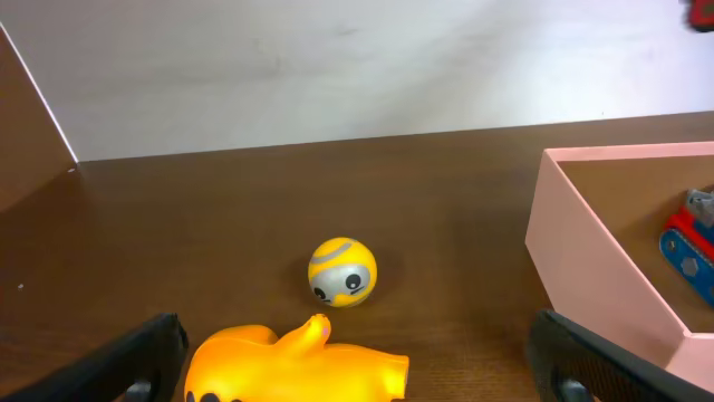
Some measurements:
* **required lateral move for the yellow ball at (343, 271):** Left.
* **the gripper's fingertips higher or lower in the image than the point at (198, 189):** Lower.
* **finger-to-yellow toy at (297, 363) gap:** 14.4 centimeters.
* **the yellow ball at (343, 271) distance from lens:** 29.4 centimeters.
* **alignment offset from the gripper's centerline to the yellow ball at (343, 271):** Left: 1.2 centimeters; down: 10.8 centimeters.
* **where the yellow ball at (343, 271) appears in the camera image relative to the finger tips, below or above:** Above.
